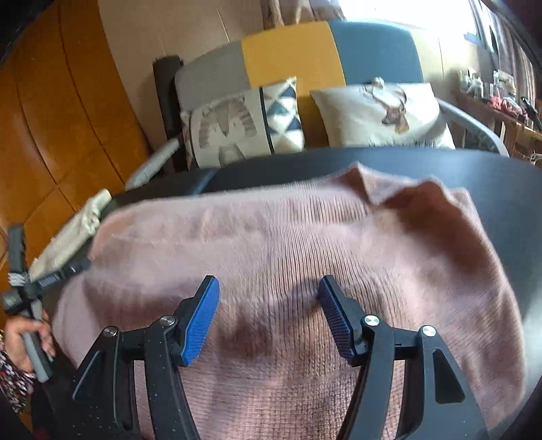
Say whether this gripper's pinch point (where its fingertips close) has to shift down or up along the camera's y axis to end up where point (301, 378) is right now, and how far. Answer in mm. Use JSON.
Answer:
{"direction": "down", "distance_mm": 46}

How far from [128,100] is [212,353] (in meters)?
1.60

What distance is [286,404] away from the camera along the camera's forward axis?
81mm

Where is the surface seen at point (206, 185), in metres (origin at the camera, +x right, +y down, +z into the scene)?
(-0.107, -0.071, 0.356)

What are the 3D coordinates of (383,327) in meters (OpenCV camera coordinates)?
(0.046, 0.040, 0.066)

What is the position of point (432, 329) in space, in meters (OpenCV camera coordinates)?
(0.069, 0.043, 0.058)

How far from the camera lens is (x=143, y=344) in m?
0.06

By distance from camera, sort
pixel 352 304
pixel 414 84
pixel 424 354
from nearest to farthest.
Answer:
pixel 424 354 < pixel 352 304 < pixel 414 84

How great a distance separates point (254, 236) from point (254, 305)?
0.191ft

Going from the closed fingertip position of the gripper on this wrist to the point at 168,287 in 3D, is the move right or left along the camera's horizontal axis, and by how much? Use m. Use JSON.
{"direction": "left", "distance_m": 0.074}

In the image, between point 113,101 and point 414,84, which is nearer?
point 414,84

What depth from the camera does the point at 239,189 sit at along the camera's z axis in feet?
1.03

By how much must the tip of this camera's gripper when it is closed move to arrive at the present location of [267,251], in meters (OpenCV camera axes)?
(-0.001, -0.018, 0.017)

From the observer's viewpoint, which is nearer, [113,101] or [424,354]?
[424,354]

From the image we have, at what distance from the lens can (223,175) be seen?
365 mm

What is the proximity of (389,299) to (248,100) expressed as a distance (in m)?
0.77

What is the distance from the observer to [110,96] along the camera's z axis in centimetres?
85.1

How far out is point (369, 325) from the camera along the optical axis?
0.07 meters

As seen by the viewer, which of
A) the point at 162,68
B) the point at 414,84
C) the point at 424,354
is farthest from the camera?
the point at 162,68

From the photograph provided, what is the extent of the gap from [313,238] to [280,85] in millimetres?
710

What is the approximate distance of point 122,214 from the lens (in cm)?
25.0

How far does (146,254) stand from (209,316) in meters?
0.12

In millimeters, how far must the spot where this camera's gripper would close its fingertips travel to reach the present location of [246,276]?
16

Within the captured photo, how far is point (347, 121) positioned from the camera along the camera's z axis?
0.57 meters

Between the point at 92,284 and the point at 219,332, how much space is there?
15.9 cm

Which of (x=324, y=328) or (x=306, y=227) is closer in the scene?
(x=324, y=328)

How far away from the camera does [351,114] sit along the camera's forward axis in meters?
0.56
